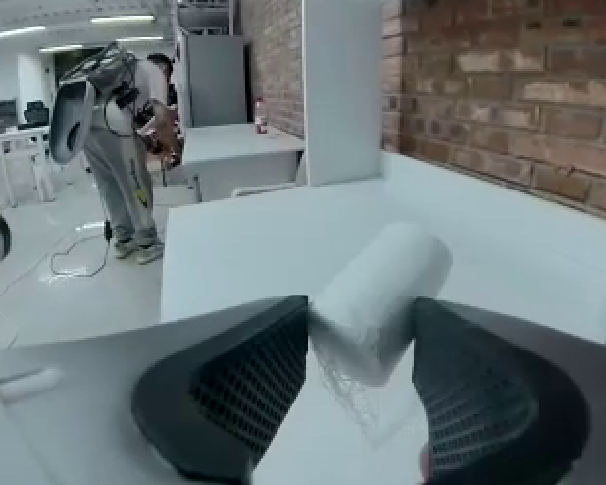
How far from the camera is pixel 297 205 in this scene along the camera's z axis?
2.319 ft

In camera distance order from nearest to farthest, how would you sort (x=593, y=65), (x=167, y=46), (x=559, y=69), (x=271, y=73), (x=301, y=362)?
(x=301, y=362), (x=593, y=65), (x=559, y=69), (x=271, y=73), (x=167, y=46)

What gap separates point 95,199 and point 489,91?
12.554ft

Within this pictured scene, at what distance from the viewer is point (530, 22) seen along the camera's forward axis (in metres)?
0.35

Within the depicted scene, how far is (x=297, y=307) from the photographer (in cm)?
10.6

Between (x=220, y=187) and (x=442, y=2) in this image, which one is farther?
(x=220, y=187)

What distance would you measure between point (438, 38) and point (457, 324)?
0.78 metres

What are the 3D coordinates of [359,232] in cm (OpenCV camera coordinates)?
(10.8, -1.7, 56.7)

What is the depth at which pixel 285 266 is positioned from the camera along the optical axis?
49.2cm

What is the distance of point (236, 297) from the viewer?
0.43 metres

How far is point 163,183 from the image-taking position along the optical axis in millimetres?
3449

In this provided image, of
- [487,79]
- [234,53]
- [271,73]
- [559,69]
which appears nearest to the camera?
[559,69]

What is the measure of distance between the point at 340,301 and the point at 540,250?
0.51 meters

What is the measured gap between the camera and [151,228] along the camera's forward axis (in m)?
1.96

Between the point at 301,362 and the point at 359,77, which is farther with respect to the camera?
the point at 359,77

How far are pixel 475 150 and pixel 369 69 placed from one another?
371mm

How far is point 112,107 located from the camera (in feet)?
4.76

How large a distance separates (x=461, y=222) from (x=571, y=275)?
0.24 metres

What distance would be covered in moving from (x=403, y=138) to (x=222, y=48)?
2.29m

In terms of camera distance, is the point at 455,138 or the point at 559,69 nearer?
the point at 559,69

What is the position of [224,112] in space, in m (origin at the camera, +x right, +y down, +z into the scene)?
(-0.766, -1.160, 2.586)

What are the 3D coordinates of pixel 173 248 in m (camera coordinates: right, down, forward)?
(-0.239, 0.017, 0.556)

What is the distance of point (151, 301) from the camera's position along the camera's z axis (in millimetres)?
1699
